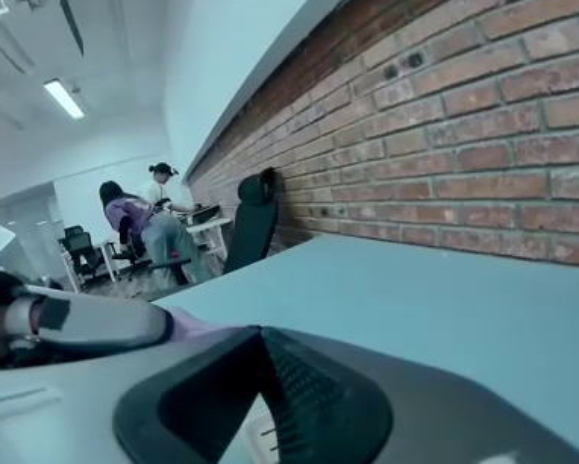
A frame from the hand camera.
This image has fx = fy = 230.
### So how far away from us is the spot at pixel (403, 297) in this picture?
around 39.6 cm

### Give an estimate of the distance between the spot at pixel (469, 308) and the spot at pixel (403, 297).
around 11.3 cm

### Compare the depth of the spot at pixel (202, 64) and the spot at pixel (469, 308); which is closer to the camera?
the spot at pixel (469, 308)

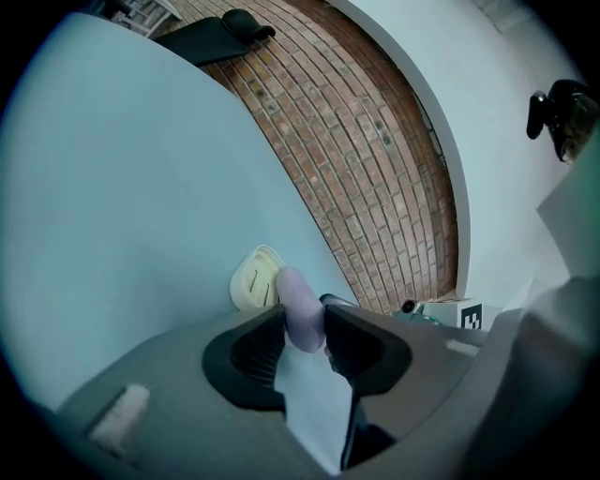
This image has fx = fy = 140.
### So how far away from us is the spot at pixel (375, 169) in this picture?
around 50.9 cm

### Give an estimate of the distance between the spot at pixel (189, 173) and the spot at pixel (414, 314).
around 29.4 cm

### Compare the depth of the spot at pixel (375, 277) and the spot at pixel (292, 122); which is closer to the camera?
the spot at pixel (292, 122)

